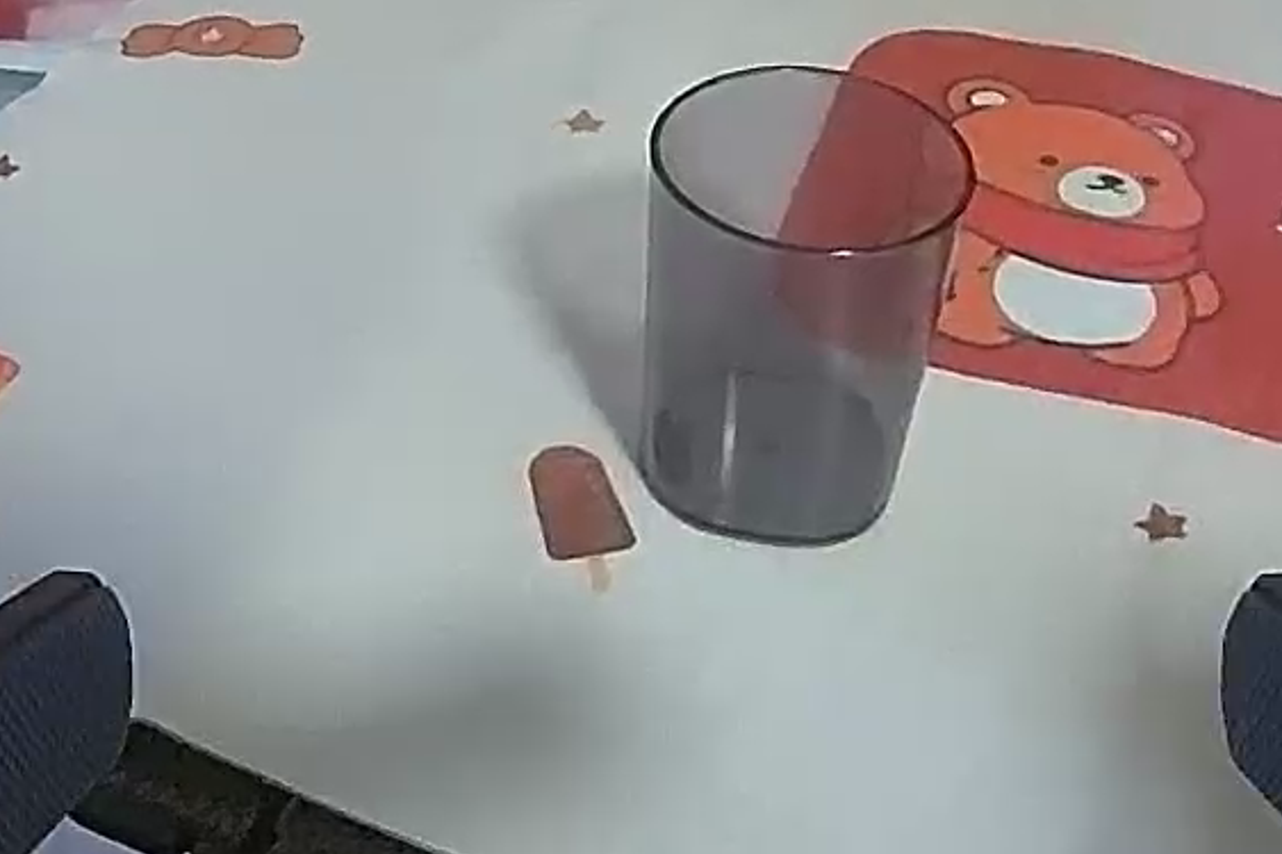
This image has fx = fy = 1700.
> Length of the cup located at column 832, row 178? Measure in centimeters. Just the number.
10.4
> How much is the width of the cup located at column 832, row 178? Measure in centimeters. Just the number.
5.9
